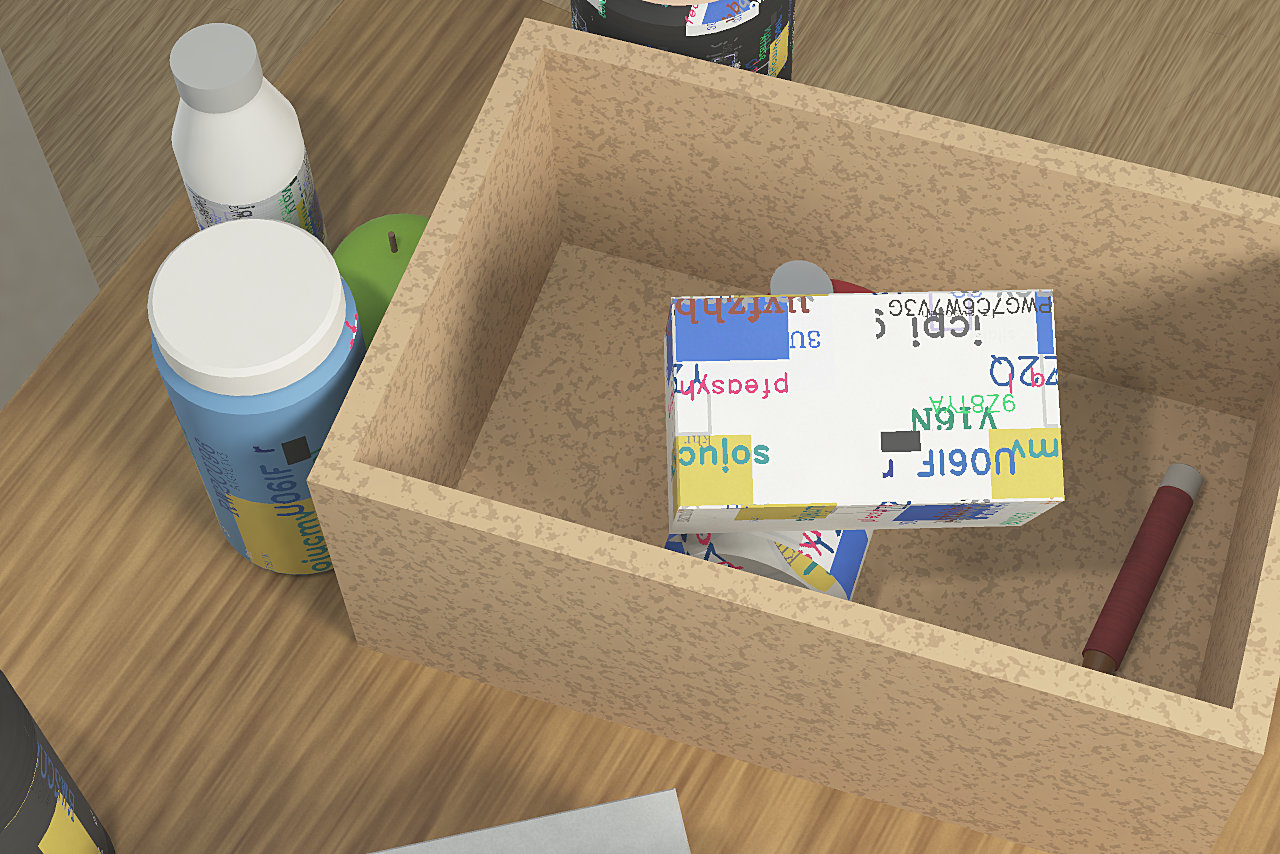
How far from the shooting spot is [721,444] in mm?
669

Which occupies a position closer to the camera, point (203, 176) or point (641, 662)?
point (641, 662)

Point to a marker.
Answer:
(1142, 569)

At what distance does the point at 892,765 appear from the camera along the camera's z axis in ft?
2.383

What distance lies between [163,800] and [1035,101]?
1320 millimetres

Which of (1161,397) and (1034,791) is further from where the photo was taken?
(1161,397)

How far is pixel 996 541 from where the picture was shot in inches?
31.65

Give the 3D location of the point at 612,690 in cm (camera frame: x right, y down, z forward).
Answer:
(-0.9, 9.0, 75.0)

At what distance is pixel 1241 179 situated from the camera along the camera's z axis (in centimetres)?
186.0

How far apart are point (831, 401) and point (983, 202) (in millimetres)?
137

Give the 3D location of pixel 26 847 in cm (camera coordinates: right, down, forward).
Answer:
(-18.6, 12.7, 66.5)

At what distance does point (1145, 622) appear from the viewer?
0.785 m

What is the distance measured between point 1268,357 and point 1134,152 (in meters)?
1.122

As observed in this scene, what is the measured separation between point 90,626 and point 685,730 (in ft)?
0.726

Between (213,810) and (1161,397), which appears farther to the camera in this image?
(1161,397)

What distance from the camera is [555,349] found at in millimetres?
852

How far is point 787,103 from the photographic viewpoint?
0.763m

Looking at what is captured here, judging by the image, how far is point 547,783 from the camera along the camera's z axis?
763 millimetres

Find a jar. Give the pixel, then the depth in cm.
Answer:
[257,376], 69.2 cm
